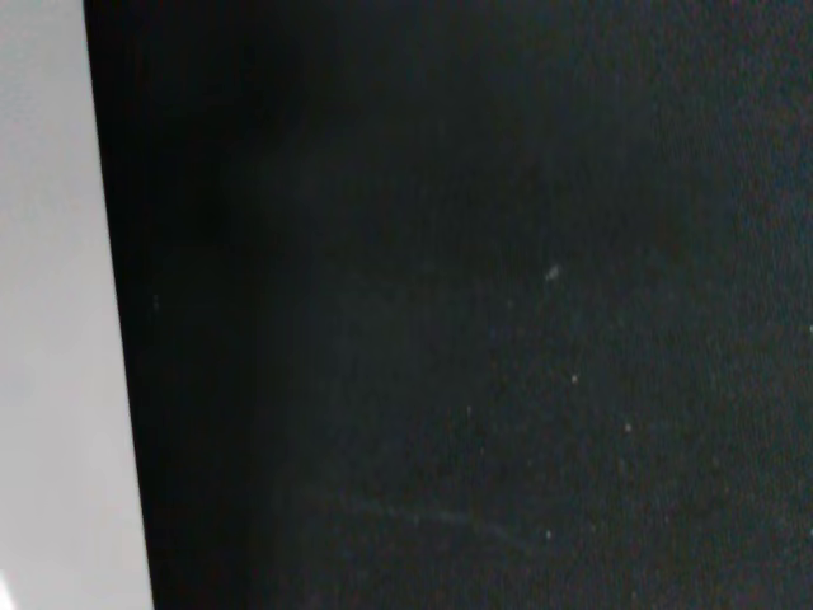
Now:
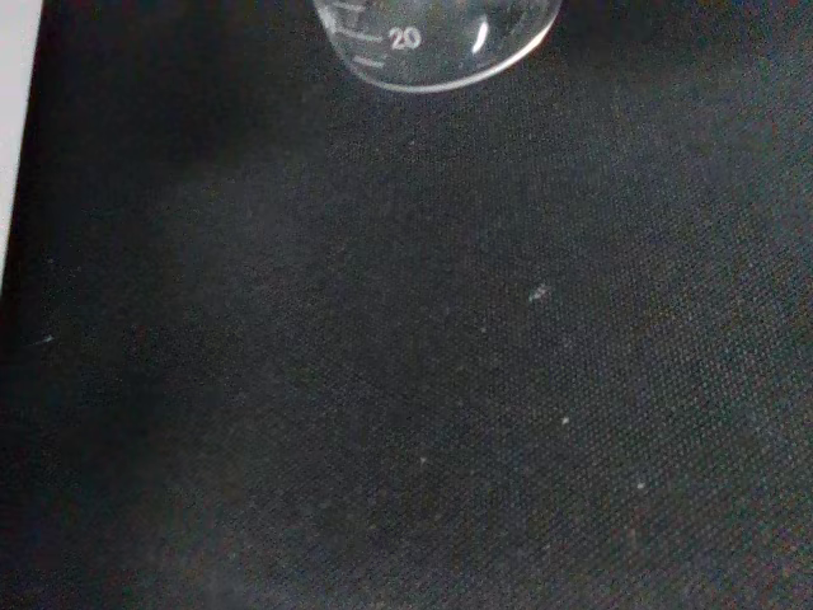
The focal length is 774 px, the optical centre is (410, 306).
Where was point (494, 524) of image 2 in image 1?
[522, 457]
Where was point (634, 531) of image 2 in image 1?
[622, 463]
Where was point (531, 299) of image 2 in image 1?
[547, 278]
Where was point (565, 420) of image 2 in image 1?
[573, 377]
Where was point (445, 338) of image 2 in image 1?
[478, 308]
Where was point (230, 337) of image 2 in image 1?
[304, 304]
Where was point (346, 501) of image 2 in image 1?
[411, 440]
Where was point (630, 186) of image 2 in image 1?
[627, 168]
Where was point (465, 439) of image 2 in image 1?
[498, 392]
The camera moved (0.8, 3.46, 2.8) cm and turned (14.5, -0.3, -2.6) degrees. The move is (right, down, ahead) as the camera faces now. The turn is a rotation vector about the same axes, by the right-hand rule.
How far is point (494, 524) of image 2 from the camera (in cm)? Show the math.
Match in image 1: (522, 457)
Lens distortion: small
With the camera's turn undone = (522, 457) rotated by (-14.5, 0.3, 2.6) degrees = (524, 682)
Disparity in y = 682 - 524 = 158 px
Pixels from centre = 682 - 306 = 376 px
Depth = (focal length × move down - pixels from centre × move ahead) / disparity = (774 × 3.46 - 376 × 2.8) / 158 = (2678.04 - 1052.8) / 158 = 1625.24 / 158 = 10.3 cm
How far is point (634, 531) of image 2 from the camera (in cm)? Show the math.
Match in image 1: (622, 463)
Lens distortion: small
With the camera's turn undone = (622, 463) rotated by (-14.5, 0.3, 2.6) degrees = (633, 694)
Disparity in y = 694 - 531 = 163 px
Pixels from centre = 694 - 306 = 388 px
Depth = (focal length × move down - pixels from centre × move ahead) / disparity = (774 × 3.46 - 388 × 2.8) / 163 = (2678.04 - 1086.4) / 163 = 1591.64 / 163 = 9.8 cm
